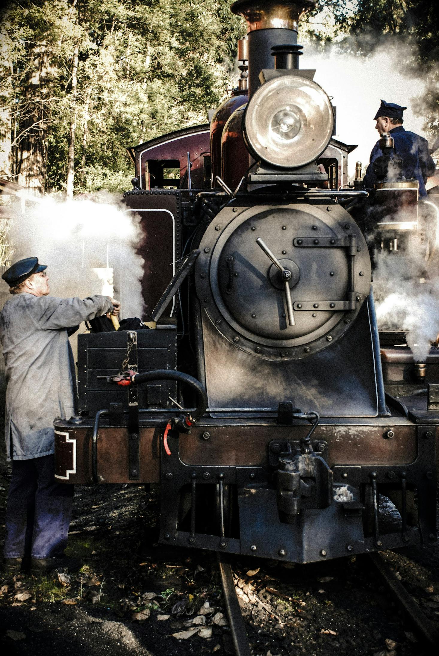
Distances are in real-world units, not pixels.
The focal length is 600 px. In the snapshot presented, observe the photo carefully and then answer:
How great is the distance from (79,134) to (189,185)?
40.2 feet

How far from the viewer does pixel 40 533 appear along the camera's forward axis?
3.35 meters

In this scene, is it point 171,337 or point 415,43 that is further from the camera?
point 415,43

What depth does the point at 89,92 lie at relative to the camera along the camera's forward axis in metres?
15.1

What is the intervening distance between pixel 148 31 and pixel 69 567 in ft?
57.4

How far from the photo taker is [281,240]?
10.1 feet

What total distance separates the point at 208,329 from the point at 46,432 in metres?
1.12

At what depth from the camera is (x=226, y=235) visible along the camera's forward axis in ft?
10.2

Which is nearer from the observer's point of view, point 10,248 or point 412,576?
point 412,576

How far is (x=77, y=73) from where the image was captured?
1551 cm

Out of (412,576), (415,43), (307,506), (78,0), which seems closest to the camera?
(307,506)

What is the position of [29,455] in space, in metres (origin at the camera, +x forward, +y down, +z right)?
(3.32, 0.70, -1.05)

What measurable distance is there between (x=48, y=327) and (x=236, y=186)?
1.63m

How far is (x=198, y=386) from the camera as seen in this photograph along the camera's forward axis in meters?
2.65

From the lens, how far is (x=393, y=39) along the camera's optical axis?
978cm

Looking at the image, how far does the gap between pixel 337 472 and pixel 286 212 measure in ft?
4.35

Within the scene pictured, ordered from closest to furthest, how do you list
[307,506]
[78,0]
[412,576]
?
1. [307,506]
2. [412,576]
3. [78,0]

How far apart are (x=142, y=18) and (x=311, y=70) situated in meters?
16.4

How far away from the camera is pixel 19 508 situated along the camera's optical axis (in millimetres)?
3406

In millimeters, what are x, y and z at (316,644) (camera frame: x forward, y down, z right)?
(2586, 1364, 417)

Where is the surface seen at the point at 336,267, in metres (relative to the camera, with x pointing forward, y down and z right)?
(3.09, -0.31, 0.60)

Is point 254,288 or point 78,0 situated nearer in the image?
point 254,288

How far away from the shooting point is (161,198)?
3.86 m
